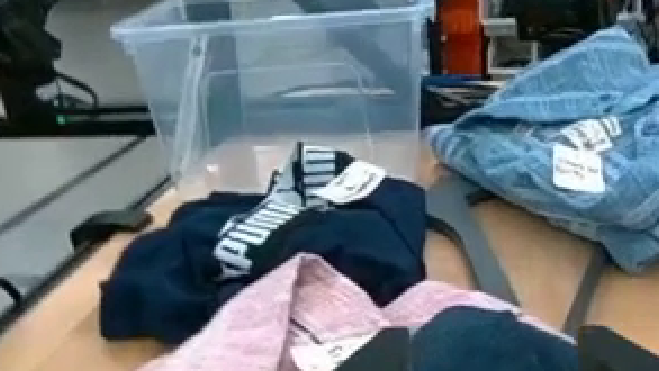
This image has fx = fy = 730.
camera to the spot at pixel (52, 165) distance pls
Answer in a sentence.
Answer: The camera is separated from the spot at pixel (52, 165) by 140.7in.
Where along the depth axis is the spot at pixel (619, 282), counting from the camera? Answer in a sentence.
Answer: In this image, the depth of the spot at pixel (619, 282) is roughly 17.2in.
From where the camera sits, does the spot at pixel (525, 363) lie nearer than the spot at pixel (401, 140)?
Answer: Yes
Estimate the real-world distance between the spot at pixel (608, 14) and the spot at pixel (401, 140). Answer in a sentence.
Answer: The distance from the spot at pixel (608, 14) to the spot at pixel (401, 140) is 10.5in.
What's the distance from my viewpoint to the spot at pixel (199, 167)? Answer in a sentence.
Answer: The camera is separated from the spot at pixel (199, 167) by 25.0in.
Find the depth of the spot at pixel (608, 14). Answer in a sentence.
Answer: From where the picture was taken, the spot at pixel (608, 14) is about 27.6in away.
